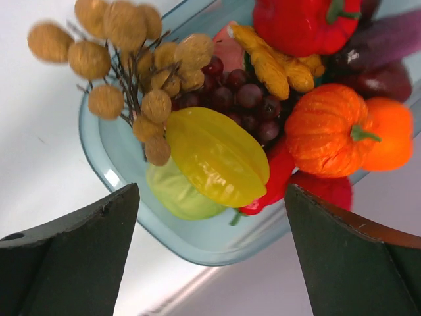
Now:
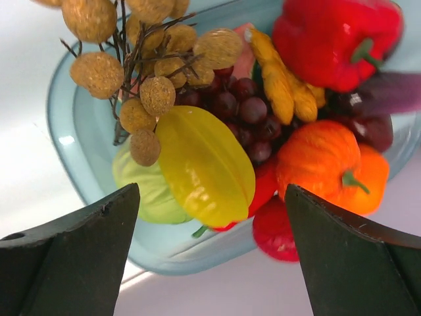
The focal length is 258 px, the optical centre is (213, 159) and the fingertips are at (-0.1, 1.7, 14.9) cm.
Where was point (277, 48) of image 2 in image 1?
[260, 34]
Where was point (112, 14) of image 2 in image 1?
[104, 54]
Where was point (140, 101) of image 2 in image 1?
[144, 113]
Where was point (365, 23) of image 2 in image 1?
out of view
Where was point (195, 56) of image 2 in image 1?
[176, 64]
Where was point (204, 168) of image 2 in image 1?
[214, 157]
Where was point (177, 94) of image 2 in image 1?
[173, 100]
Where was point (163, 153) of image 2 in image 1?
[174, 152]
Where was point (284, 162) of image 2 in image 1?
[290, 135]
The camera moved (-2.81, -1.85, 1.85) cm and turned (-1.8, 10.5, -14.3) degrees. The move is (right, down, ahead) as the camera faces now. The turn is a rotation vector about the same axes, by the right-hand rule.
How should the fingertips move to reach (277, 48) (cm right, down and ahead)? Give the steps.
Match in image 1: (260, 34)
Lens distortion: small
Corrected for the turn = (260, 34) rotated by (1.8, -10.5, 14.3) degrees = (243, 37)
Parallax in x = 243 - 277 = -34 px
Pixels from centre = 243 - 213 = 30 px
Depth = (focal length * move right - pixels from centre * move ahead) / parallax = (258 * (-2.81) - 30 * 1.85) / (-34) = (-724.98 - 55.5) / (-34) = -780.48 / (-34) = 23.0 cm
Right of the camera ~ 5.8 cm
Down from the camera ~ -10.0 cm
Offset = (right, down, depth) - fingertips = (5.8, -10.0, 23.0) - (-0.1, 1.7, 14.9) = (5.9, -11.7, 8.1) cm
Would closing now pinch that exact spot? no
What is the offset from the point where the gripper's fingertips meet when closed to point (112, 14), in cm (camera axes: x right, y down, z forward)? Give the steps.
Match in image 1: (104, 54)
Lens distortion: small
Corrected for the turn = (104, 54) rotated by (1.8, -10.5, 14.3) degrees = (76, 2)
Parallax in x = 76 - 112 = -36 px
Pixels from centre = 76 - 213 = -137 px
Depth = (focal length * move right - pixels from centre * move ahead) / parallax = (258 * (-2.81) - (-137) * 1.85) / (-36) = (-724.98 - (-253.45)) / (-36) = -471.53 / (-36) = 13.1 cm
Right of the camera ~ -5.2 cm
Down from the camera ~ -7.5 cm
Offset = (right, down, depth) - fingertips = (-5.2, -7.5, 13.1) - (-0.1, 1.7, 14.9) = (-5.1, -9.2, -1.8) cm
Would closing now pinch that exact spot? no
